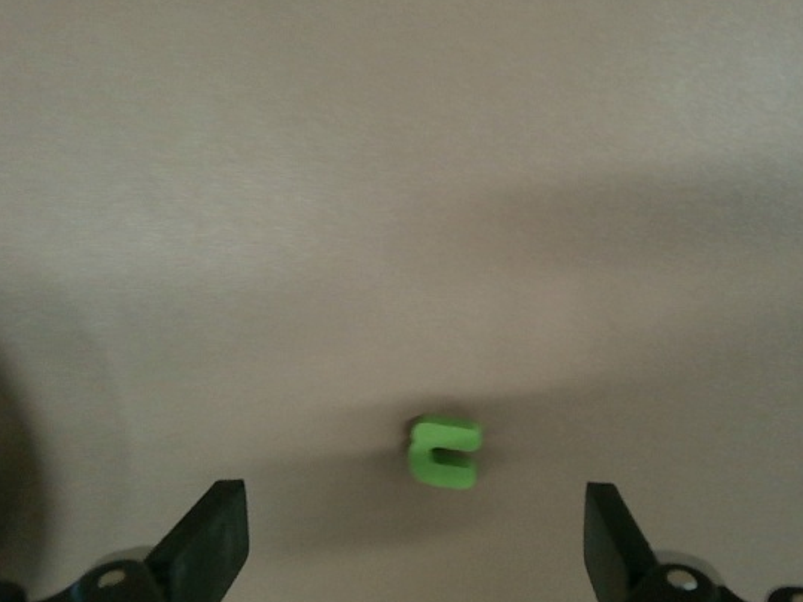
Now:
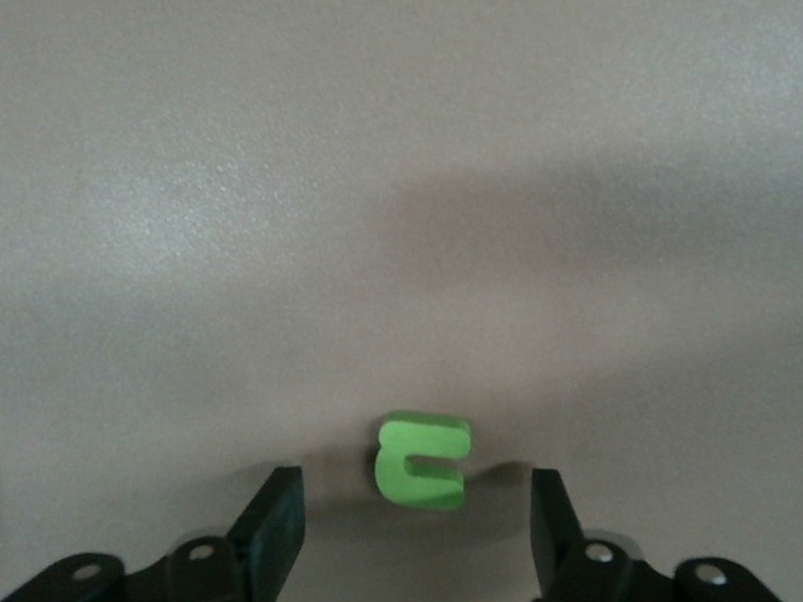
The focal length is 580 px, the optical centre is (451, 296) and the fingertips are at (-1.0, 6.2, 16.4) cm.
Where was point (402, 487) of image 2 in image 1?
[429, 470]
